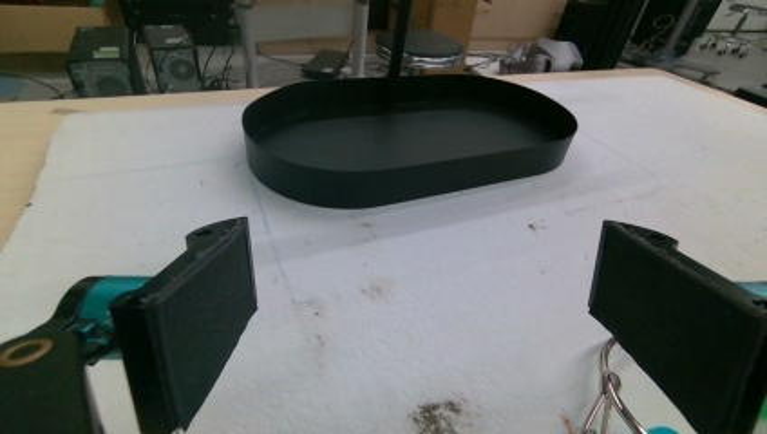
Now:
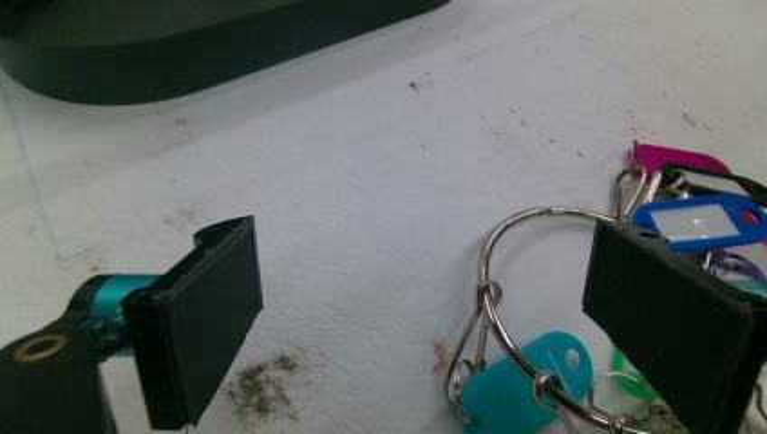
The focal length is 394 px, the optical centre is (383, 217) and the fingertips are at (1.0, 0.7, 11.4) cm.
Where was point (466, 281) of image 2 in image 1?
[585, 376]
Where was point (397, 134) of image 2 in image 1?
[522, 260]
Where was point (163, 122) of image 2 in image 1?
[355, 223]
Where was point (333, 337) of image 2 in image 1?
[486, 396]
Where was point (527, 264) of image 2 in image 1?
[635, 372]
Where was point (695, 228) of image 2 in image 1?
out of view
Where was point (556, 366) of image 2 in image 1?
out of view
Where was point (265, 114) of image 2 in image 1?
[425, 230]
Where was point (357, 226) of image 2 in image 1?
[497, 320]
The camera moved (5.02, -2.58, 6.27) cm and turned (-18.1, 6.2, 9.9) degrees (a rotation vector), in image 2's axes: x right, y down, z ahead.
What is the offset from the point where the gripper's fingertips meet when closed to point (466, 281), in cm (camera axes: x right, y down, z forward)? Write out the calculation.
Same point in image 1: (585, 376)
Lens distortion: small
Without the rotation = (585, 376) rotated by (18.1, -6.2, -9.9) degrees = (535, 211)
Disparity in y = 211 - 281 = -70 px
Pixels from centre = 211 - 217 = -6 px
Depth = (focal length * move down - pixels from centre * move ahead) / disparity = (394 * (-2.58) - (-6) * 6.27) / (-70) = (-1016.52 - (-37.62)) / (-70) = -978.9 / (-70) = 14.0 cm
Right of the camera = (x - centre x) * depth / focal length = (466 - 383) * 14.0 / 394 = 2.9 cm
Down from the camera = (y - centre y) * depth / focal length = (281 - 217) * 14.0 / 394 = 2.3 cm
From the fingertips = (right, down, depth) - fingertips = (2.9, 2.3, 14.0) - (1.0, 0.7, 11.4) = (1.9, 1.6, 2.6) cm
Between the fingers? no
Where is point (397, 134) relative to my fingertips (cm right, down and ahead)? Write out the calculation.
Same point in image 1: (522, 260)
Lens distortion: small
Without the rotation = (522, 260) rotated by (18.1, -6.2, -9.9) degrees = (473, 114)
Disparity in x = 473 - 397 = 76 px
Pixels from centre = 473 - 383 = 90 px
Depth = (focal length * move right - pixels from centre * move ahead) / disparity = (394 * 5.02 - 90 * 6.27) / 76 = (1977.88 - 564.3) / 76 = 1413.58 / 76 = 18.6 cm
Right of the camera = (x - centre x) * depth / focal length = (397 - 383) * 18.6 / 394 = 0.7 cm
Down from the camera = (y - centre y) * depth / focal length = (134 - 217) * 18.6 / 394 = -3.9 cm
From the fingertips = (right, down, depth) - fingertips = (0.7, -3.9, 18.6) - (1.0, 0.7, 11.4) = (-0.3, -4.6, 7.2) cm
Between the fingers? no
